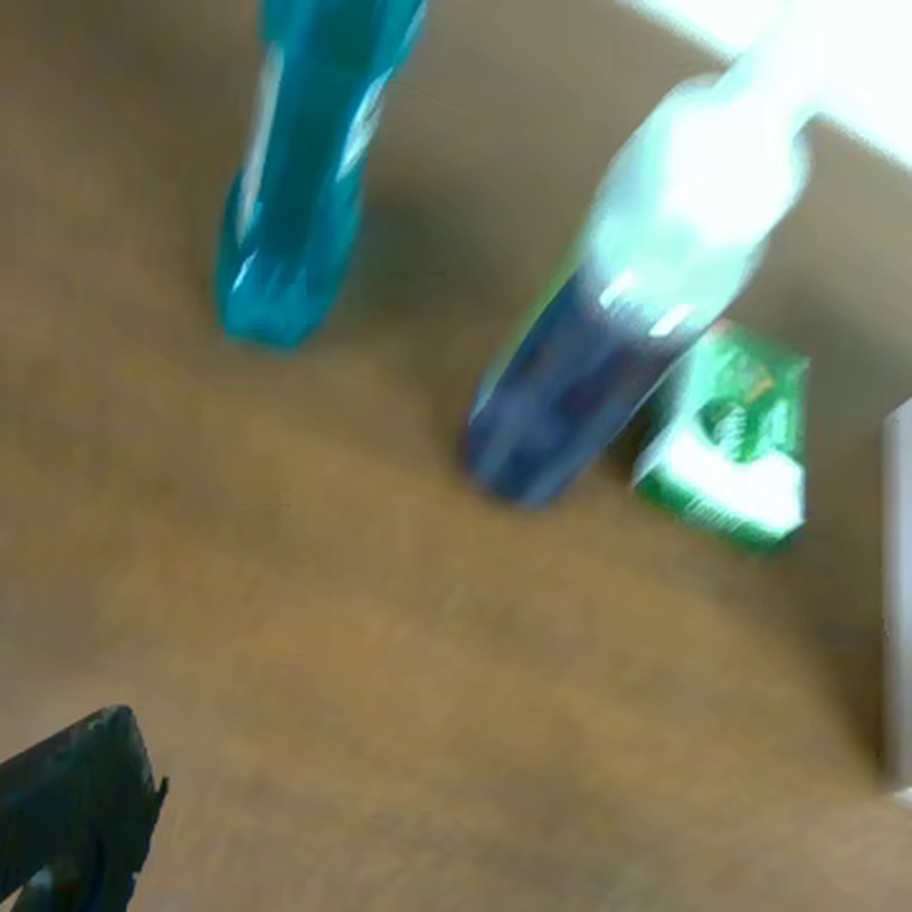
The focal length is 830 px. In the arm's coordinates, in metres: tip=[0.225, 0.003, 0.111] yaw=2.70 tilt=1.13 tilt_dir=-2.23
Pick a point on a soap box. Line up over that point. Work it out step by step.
Soap box: at (720, 459)
Where the gripper would land: (317, 895)
Gap right in the image ≈ 0.110 m
Gap up in the image ≈ 0.140 m
Image right, in the arm's axes = (cos(yaw), sin(yaw)) = (cos(2.70), sin(2.70)) = (-0.904, 0.427)
Image up, in the arm's axes = (-sin(yaw), cos(yaw)) = (-0.427, -0.904)
Move = gap right × image right + gap up × image up = 0.110 × (-0.904, 0.427) + 0.140 × (-0.427, -0.904) = (-0.159, -0.080) m
New position = tip + move = (0.225, 0.003) + (-0.159, -0.080) = (0.066, -0.077) m
Distance to move = √((-0.159)² + (-0.080)²) = 0.178 m
Lined up before the move (within 0.02 m)? 0.178 ≥ 0.02, so no
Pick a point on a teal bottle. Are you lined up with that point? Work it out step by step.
Teal bottle: at (338, 41)
Where the gripper would land: (317, 895)
Gap right in the image ≈ -0.045 m, ignoring height (the point only appears right of the landing spot because of the viewpoint)
Gap up in the image ≈ 0.154 m
Image right, in the arm's axes = (cos(yaw), sin(yaw)) = (cos(2.70), sin(2.70)) = (-0.904, 0.427)
Image up, in the arm's axes = (-sin(yaw), cos(yaw)) = (-0.427, -0.904)
Move = gap right × image right + gap up × image up = -0.045 × (-0.904, 0.427) + 0.154 × (-0.427, -0.904) = (-0.025, -0.158) m
New position = tip + move = (0.225, 0.003) + (-0.025, -0.158) = (0.200, -0.155) m
Distance to move = √((-0.025)² + (-0.158)²) = 0.160 m
Lined up (within 0.02 m)? 0.160 ≥ 0.02, so no
